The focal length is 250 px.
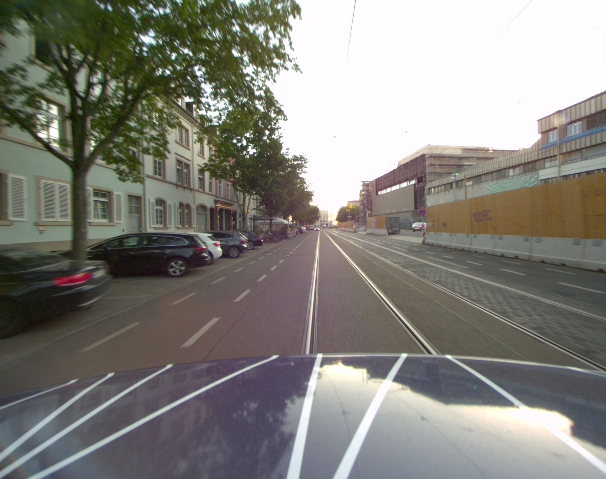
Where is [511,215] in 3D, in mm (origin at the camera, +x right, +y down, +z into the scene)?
(9229, -1080, 10372)

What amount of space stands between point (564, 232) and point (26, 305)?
13944 millimetres

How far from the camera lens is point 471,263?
10097mm

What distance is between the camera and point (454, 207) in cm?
1502

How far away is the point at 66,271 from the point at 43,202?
8.20m

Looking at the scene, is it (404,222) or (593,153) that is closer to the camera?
(593,153)

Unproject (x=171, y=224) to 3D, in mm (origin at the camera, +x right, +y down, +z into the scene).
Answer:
(-9261, -1100, 18508)

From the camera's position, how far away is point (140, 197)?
15461mm

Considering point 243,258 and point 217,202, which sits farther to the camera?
point 217,202

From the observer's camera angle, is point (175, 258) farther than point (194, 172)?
No

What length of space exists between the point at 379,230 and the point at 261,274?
3195 cm

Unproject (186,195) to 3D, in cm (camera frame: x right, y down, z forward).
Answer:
(-923, -358, 2062)

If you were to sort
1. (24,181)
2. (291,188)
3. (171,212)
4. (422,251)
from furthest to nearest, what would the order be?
(291,188), (171,212), (422,251), (24,181)

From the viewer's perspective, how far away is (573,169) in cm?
2905

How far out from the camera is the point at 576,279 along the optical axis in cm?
680

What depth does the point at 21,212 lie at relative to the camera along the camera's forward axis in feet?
31.5

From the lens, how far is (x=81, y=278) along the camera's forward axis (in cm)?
468

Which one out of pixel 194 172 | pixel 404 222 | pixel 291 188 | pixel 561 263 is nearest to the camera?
pixel 561 263

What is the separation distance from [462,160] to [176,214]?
225 feet

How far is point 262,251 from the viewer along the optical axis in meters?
18.4

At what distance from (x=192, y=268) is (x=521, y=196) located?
13150 millimetres

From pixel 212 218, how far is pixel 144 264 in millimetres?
18041

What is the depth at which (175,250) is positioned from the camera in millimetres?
8748
